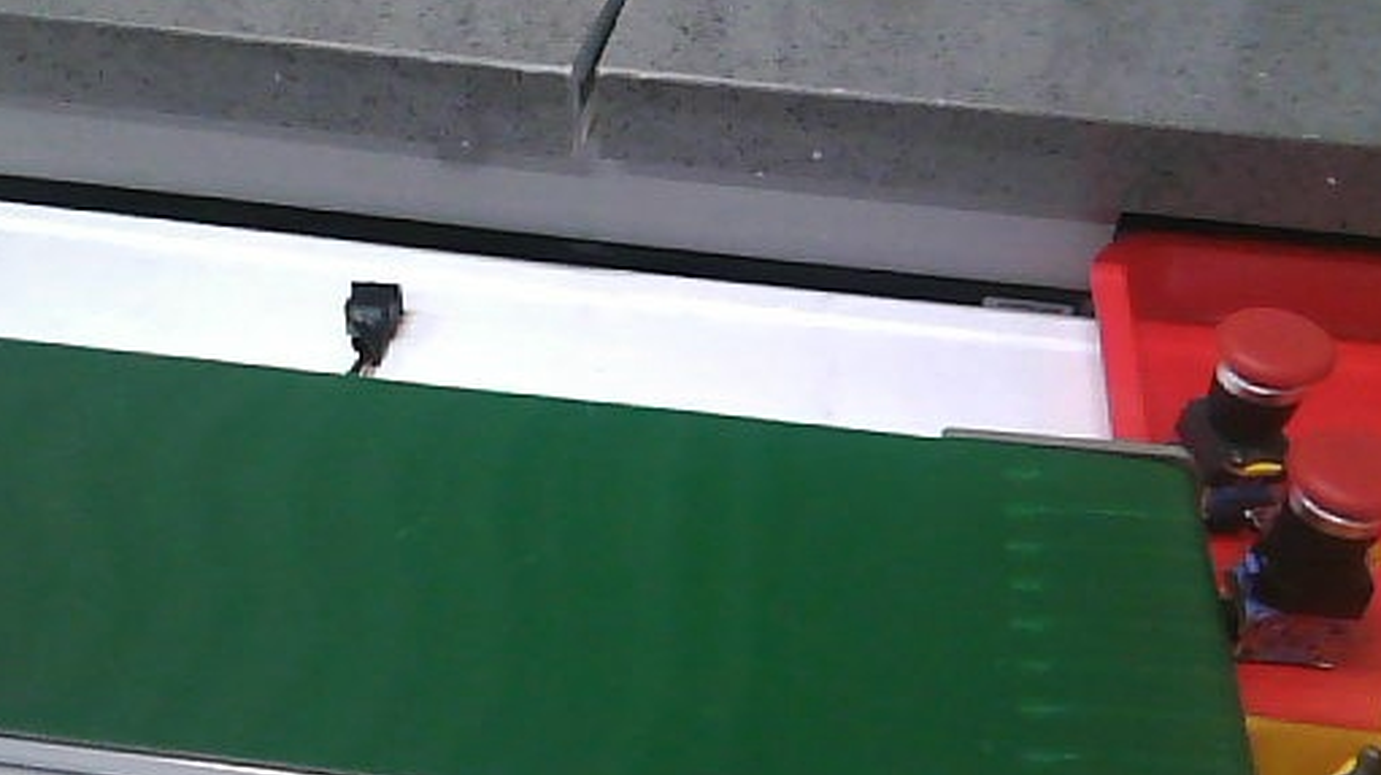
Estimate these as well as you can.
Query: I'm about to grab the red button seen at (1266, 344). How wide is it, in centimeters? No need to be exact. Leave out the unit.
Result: 4
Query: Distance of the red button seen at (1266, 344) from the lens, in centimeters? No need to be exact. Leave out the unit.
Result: 43
